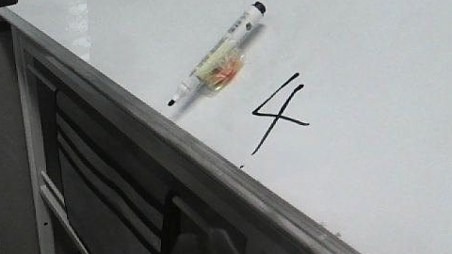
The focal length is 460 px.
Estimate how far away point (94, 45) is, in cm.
61.9
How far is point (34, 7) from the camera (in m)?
0.79
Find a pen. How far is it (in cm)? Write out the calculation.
Position in the image: (221, 63)
Edge pixels: (210, 50), (236, 72)
Apparent span = √((236 − 210)² + (72 − 50)²) = 34 px
Physical span ≈ 3.2 cm
Depth = focal length × physical span / apparent span = 460 × 3.2 / 34 = 43.3 cm
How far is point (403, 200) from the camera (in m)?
0.30
